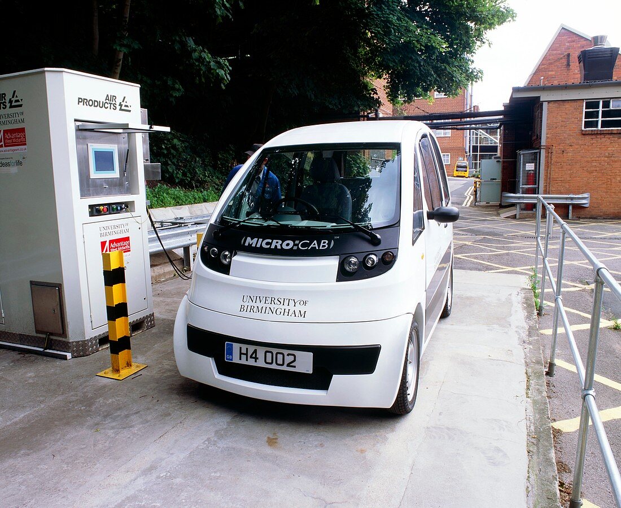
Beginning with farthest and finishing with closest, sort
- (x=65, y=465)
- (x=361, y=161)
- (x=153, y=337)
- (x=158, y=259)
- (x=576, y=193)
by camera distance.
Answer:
(x=576, y=193), (x=158, y=259), (x=153, y=337), (x=361, y=161), (x=65, y=465)

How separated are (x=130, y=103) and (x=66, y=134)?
958 mm

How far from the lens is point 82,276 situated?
458cm

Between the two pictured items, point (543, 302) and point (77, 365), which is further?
point (543, 302)

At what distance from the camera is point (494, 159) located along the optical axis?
23.6 metres

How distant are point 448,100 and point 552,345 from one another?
180 feet

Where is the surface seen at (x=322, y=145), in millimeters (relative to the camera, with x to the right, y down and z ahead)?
(92, -861, 4137)

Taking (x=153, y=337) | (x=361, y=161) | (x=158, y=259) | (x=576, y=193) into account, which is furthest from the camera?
(x=576, y=193)

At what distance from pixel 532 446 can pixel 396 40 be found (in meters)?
16.1

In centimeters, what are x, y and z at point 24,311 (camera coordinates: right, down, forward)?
(-263, 53, 478)

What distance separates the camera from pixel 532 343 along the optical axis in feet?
16.9

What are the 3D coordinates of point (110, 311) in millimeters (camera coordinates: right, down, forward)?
(-1615, 467, 4191)

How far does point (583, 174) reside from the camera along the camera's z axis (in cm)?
1858

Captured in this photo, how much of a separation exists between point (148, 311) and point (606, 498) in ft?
14.0

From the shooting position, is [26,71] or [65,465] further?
[26,71]

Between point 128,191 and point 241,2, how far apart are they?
9441 mm

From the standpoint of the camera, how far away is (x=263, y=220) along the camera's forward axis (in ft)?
12.7

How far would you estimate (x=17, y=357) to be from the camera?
4.71m

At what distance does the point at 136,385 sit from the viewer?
409 cm

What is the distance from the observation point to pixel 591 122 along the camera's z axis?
18.5 meters

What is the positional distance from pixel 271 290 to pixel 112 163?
8.23 ft

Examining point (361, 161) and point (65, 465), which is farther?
point (361, 161)

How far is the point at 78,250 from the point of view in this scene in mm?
4535
